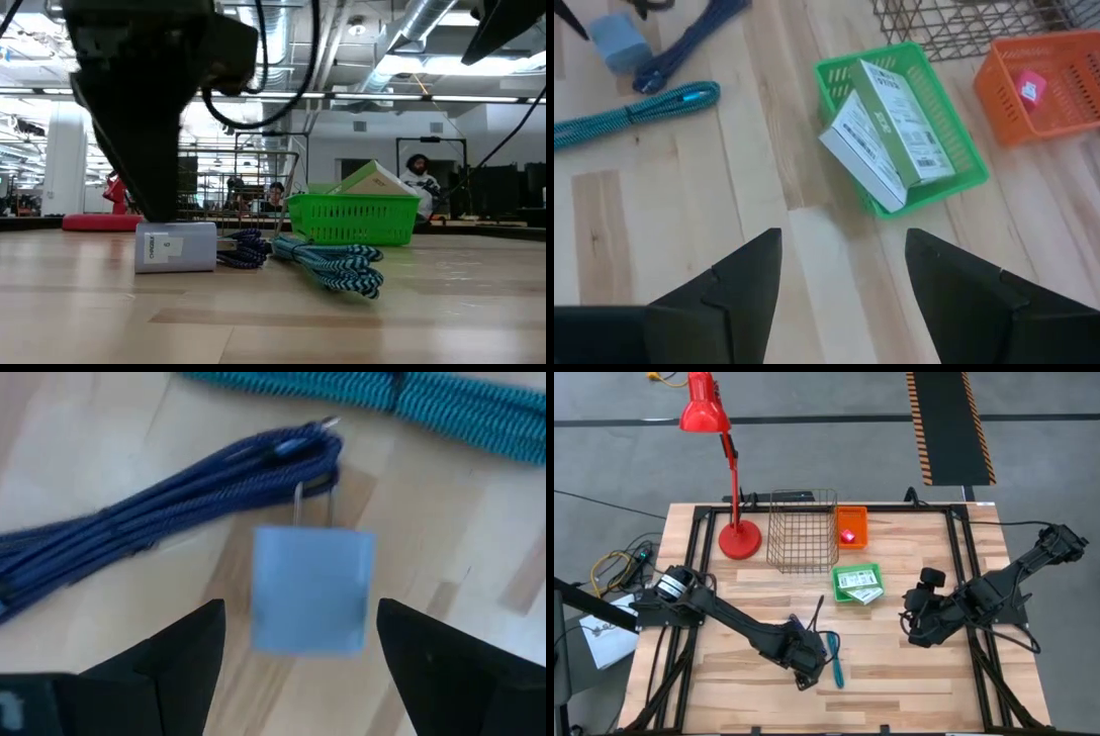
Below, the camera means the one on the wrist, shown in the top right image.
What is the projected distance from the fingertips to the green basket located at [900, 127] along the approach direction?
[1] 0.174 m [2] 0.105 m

1

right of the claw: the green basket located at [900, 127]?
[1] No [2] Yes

2

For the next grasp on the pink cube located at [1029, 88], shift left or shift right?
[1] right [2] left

1

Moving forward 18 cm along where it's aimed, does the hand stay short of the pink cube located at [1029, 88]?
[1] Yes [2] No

1

